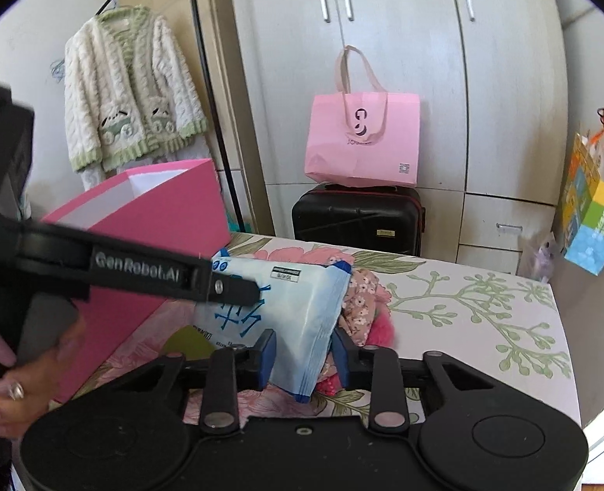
Quick check: how far is the worktop located at (474,306) from the spot at (402,170)? Report lengths in centimeters. -> 54.4cm
How far does the worktop located at (474,306) lie from the point of view of this shot? Report lengths in centimeters. -> 21.4cm
What's the range from the camera to the spot at (479,233)? Report lengths in centimeters. -> 83.7cm
is the pink box located at (163,213) further away than 10cm from cam
Answer yes or no. -> Yes
Using depth, how far is the spot at (310,21) from the pink box located at (163,213)? Report lengths in centimeters. -> 80.7cm
how far away is the spot at (402,170) from the camera in this shot
Report lengths in centimeters. -> 68.9cm
